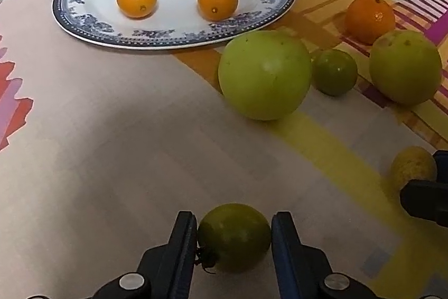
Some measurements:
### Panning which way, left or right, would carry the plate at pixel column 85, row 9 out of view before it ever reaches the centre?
right

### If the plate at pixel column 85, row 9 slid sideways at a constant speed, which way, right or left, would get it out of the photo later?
right

